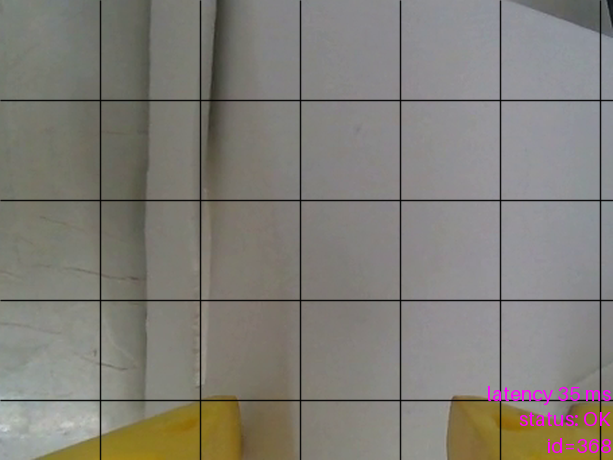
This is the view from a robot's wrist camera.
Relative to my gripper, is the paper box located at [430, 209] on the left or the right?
Right, that's it.
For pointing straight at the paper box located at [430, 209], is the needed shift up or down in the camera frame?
Go up.
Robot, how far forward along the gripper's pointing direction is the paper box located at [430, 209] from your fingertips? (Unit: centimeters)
4.0 cm.
